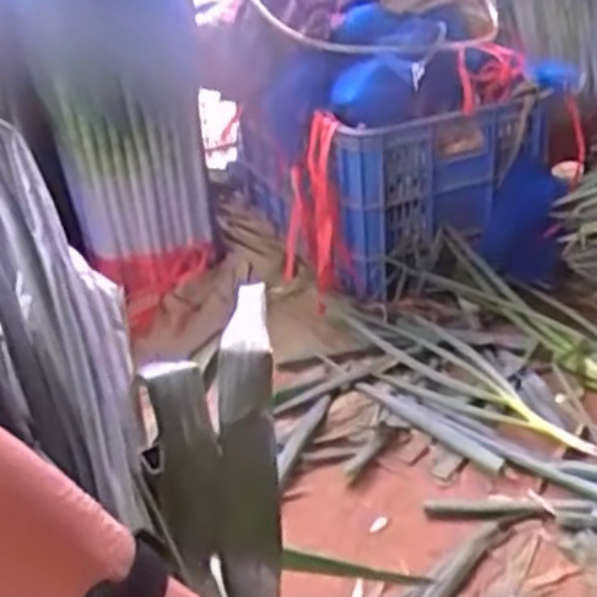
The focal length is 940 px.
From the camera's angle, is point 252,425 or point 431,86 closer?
point 252,425

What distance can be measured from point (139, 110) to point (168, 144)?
7.1 centimetres

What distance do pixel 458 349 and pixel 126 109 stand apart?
0.614 metres

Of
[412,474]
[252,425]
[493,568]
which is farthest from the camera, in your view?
[412,474]

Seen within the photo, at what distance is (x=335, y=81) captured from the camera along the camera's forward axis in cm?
137.8

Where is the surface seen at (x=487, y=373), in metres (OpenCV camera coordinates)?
(0.270, 0.107, 1.332)

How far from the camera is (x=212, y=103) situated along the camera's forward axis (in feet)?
5.712

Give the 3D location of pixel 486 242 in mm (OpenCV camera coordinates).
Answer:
(310, -92, 1530)

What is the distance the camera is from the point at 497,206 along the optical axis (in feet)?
4.923

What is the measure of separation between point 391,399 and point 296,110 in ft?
1.534

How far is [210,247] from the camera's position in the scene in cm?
166.3

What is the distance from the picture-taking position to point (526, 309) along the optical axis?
1.410 meters

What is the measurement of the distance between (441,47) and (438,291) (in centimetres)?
38.4

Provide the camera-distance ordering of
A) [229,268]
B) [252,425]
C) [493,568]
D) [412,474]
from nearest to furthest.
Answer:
[252,425], [493,568], [412,474], [229,268]

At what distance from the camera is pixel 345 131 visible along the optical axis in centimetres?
136.8

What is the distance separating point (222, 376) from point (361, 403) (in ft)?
2.424

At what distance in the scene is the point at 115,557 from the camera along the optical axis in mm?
387

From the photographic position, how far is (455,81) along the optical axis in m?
1.399

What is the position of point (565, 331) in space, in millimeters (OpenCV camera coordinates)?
(393, 48, 1362)

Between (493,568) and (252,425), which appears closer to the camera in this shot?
(252,425)

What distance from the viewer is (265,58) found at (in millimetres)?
1438

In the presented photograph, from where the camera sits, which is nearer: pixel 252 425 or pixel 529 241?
pixel 252 425

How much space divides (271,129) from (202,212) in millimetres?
224
